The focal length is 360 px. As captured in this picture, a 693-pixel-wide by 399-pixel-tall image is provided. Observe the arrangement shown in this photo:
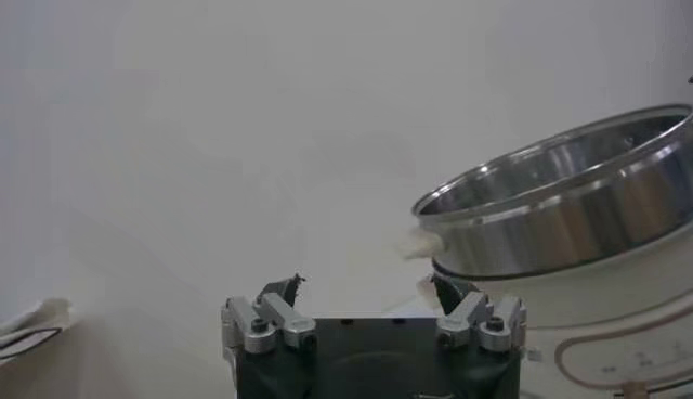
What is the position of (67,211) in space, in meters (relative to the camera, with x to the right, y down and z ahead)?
(-0.487, 0.019, 0.612)

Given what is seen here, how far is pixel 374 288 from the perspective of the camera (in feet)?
2.37

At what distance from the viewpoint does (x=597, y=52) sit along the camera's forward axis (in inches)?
30.07

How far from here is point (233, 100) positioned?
63.2cm

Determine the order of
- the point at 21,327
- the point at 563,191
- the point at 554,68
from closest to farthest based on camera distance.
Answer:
the point at 563,191 < the point at 21,327 < the point at 554,68

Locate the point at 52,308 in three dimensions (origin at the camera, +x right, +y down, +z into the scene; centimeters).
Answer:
(-49.3, 17.8, 58.7)

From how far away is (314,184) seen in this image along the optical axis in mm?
668

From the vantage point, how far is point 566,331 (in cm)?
32.3

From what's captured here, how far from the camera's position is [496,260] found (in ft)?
1.10

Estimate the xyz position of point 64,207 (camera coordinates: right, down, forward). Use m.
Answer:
(-0.492, 0.011, 0.611)

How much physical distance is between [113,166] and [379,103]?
492 mm

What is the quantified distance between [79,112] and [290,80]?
14.15 inches

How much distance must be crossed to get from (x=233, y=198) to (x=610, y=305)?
55.2cm

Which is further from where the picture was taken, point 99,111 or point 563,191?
point 99,111

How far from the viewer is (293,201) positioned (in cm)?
66.1

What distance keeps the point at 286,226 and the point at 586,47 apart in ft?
2.42

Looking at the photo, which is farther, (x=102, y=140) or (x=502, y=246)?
(x=102, y=140)

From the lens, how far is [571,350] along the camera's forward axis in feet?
1.07

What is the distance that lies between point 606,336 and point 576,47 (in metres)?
0.69

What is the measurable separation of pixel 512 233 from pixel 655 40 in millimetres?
804

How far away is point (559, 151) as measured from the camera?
0.50 meters

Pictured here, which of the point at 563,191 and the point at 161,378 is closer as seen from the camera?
the point at 563,191

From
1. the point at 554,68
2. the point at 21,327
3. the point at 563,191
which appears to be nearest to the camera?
the point at 563,191
